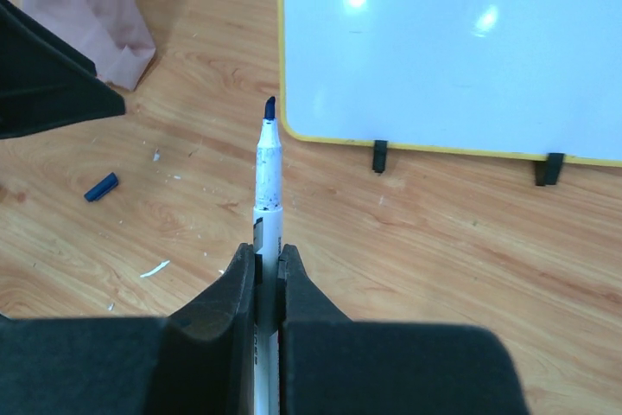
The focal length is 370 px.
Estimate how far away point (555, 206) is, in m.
0.35
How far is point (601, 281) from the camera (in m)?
0.32
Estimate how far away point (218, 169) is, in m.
0.42
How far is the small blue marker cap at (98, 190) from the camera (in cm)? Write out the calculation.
Physical size ≈ 4.1 cm
Edges: (86, 200), (116, 177)
Size in pixels = √((116 − 86)² + (200 − 177)²) = 38 px
Distance from the camera = focal length × physical size ÷ size in pixels = 370 × 4.1 ÷ 38 = 39.9 cm
